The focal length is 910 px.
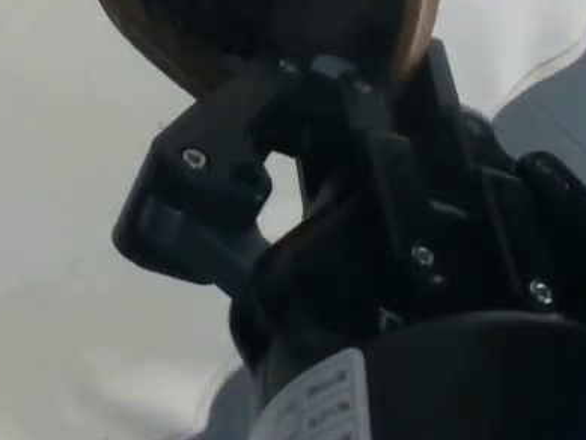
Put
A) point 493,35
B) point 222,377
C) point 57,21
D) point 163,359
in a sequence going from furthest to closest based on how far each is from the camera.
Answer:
point 222,377, point 163,359, point 493,35, point 57,21

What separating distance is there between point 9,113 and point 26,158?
0.035 m

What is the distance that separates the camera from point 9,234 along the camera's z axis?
1.646ft

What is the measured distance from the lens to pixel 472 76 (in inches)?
24.72

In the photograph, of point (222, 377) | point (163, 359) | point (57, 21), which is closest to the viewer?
point (57, 21)

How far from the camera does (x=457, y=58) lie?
23.70 inches

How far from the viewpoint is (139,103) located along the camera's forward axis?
0.477m

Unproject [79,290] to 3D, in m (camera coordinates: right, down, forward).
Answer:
(-0.135, 0.044, 0.577)

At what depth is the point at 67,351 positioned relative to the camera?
2.046 ft

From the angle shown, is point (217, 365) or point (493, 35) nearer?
point (493, 35)

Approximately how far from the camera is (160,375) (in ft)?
2.376

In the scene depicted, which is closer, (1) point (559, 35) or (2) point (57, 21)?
(2) point (57, 21)

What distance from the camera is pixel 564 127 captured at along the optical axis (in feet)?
4.431

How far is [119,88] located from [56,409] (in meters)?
0.309

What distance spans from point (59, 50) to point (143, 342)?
0.298 meters

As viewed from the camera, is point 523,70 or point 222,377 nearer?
point 523,70

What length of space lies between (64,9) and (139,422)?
44.7cm

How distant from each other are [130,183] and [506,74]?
0.287m

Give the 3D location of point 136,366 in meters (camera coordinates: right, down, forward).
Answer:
(-0.118, 0.111, 0.691)

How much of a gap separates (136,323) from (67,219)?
0.148 metres

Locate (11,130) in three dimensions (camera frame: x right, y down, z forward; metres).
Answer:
(-0.138, -0.044, 0.444)

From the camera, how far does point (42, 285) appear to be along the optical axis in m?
0.553

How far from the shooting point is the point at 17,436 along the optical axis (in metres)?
0.674
